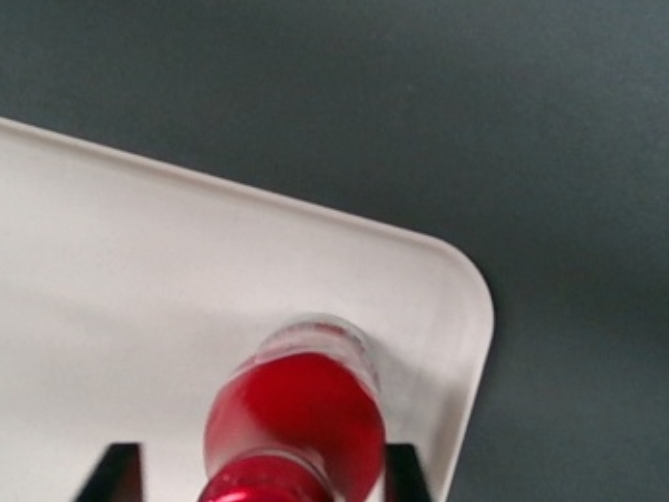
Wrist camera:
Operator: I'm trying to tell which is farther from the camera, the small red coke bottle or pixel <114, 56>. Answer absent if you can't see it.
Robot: Pixel <114, 56>, it's more distant.
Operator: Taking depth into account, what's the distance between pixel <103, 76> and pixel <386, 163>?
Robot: About 130 mm, straight-line.
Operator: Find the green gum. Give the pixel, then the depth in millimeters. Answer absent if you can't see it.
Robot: absent
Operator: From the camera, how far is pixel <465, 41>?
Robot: I'd say 318 mm.
